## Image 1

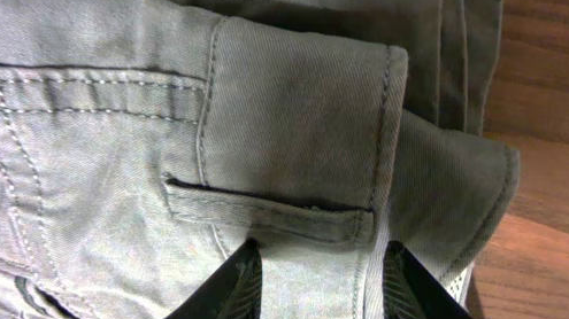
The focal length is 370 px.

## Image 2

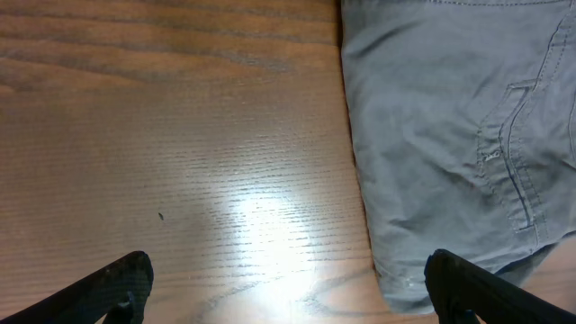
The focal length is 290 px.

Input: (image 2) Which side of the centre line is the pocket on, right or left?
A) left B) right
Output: B
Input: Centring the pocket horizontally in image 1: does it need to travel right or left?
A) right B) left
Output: A
